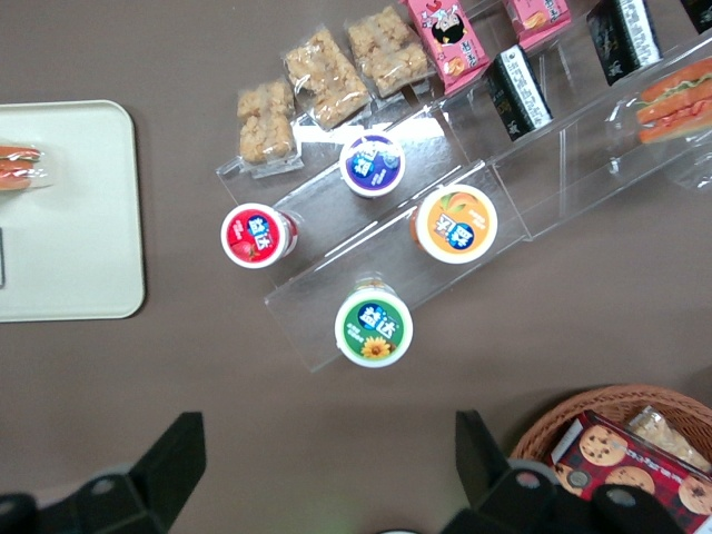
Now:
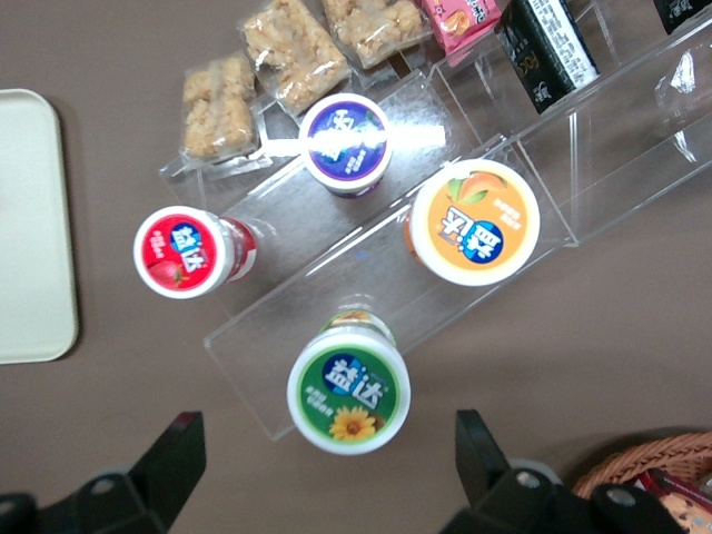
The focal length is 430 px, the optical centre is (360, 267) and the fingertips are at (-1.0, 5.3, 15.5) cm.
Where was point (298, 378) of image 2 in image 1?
[342, 318]
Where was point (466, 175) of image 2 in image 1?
[453, 192]
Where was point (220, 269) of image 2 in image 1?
[281, 249]
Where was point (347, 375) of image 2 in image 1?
[373, 317]
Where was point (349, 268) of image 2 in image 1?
[370, 251]
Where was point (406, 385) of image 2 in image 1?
[410, 326]
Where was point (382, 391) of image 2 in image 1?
[395, 327]
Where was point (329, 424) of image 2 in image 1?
[361, 347]
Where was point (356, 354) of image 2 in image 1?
[379, 304]
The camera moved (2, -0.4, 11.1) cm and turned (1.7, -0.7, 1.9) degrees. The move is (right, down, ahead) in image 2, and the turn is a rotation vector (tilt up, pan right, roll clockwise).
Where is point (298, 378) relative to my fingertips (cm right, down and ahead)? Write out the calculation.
In image 1: (342, 318)
Lens distortion: small
Without the rotation = (342, 318) rotated by (-1.7, 0.7, -1.9) degrees = (349, 331)
Parallax in x = 349 - 298 = 51 px
Pixels from centre = 349 - 360 = -11 px
Depth = (focal length * move right - pixels from centre * move ahead) / parallax = (430 * 2 - (-11) * 11.1) / 51 = (860 - (-122.1)) / 51 = 982.1 / 51 = 19.3 cm
Right of the camera = (x - centre x) * depth / focal length = (298 - 360) * 19.3 / 430 = -2.8 cm
Down from the camera = (y - centre y) * depth / focal length = (378 - 267) * 19.3 / 430 = 5.0 cm
From the fingertips = (right, down, depth) - fingertips = (-2.8, 5.0, 19.3) - (-1.0, 5.3, 15.5) = (-1.8, -0.3, 3.8) cm
Would closing now pinch that exact spot? no
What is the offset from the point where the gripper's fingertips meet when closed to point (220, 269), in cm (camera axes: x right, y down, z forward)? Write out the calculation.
In image 1: (281, 249)
Lens distortion: small
Without the rotation = (281, 249) rotated by (-1.7, 0.7, -1.9) degrees = (286, 264)
Parallax in x = 286 - 220 = 66 px
Pixels from centre = 286 - 360 = -74 px
Depth = (focal length * move right - pixels from centre * move ahead) / parallax = (430 * 2 - (-74) * 11.1) / 66 = (860 - (-821.4)) / 66 = 1681.4 / 66 = 25.5 cm
Right of the camera = (x - centre x) * depth / focal length = (220 - 360) * 25.5 / 430 = -8.3 cm
Down from the camera = (y - centre y) * depth / focal length = (269 - 267) * 25.5 / 430 = 0.1 cm
From the fingertips = (right, down, depth) - fingertips = (-8.3, 0.1, 25.5) - (-1.0, 5.3, 15.5) = (-7.3, -5.2, 10.0) cm
Would closing now pinch that exact spot? no
